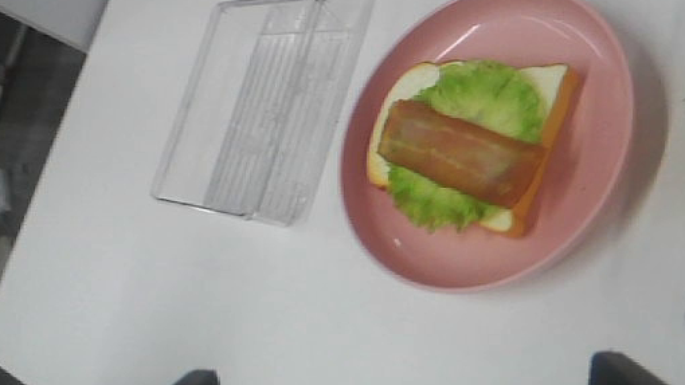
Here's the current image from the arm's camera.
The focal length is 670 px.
I'm trying to figure out which is smaller in real life, the bacon or the pink plate at x=521, y=24. Which is it? Format: JSON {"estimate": "bacon"}
left or right: which way must the bacon shift to be centred horizontally in the frame? Format: JSON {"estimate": "left"}
To reach the bacon, which vertical direction in the picture must the pink plate at x=521, y=24 travel? Format: JSON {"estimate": "down"}
